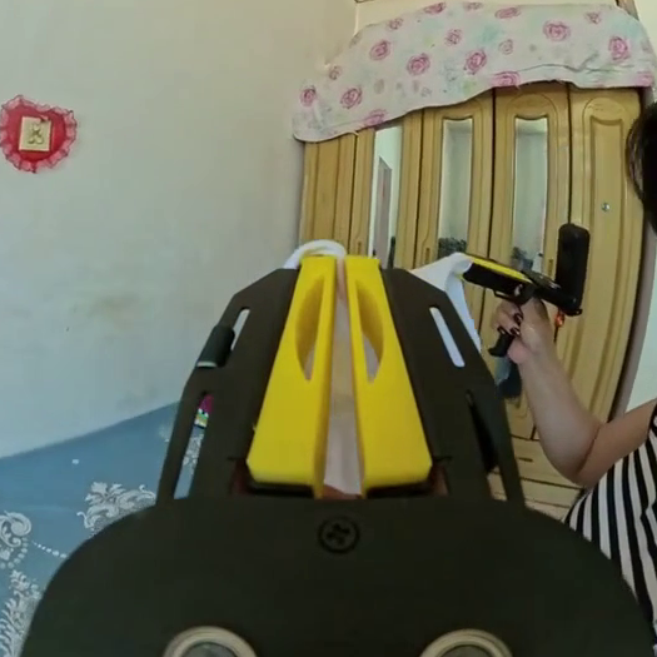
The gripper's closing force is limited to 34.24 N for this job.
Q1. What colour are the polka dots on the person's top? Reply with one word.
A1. Stripes

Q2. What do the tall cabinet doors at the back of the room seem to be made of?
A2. Light-coloured wood

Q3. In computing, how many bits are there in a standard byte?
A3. Eight bits

Q4. From the camera, how far is the wardrobe seen at column 534, row 184? Answer in m. Leave out the unit.
A4. 1.38

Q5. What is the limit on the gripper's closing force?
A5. The gripper's closing force is limited to 34.24 N.

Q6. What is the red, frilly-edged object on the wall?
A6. It is a heart-shaped wall decoration.

Q7. How far away from the viewer does the spot at pixel column 263, row 75 sit? Answer in m. Leave out the unit.
A7. 1.53

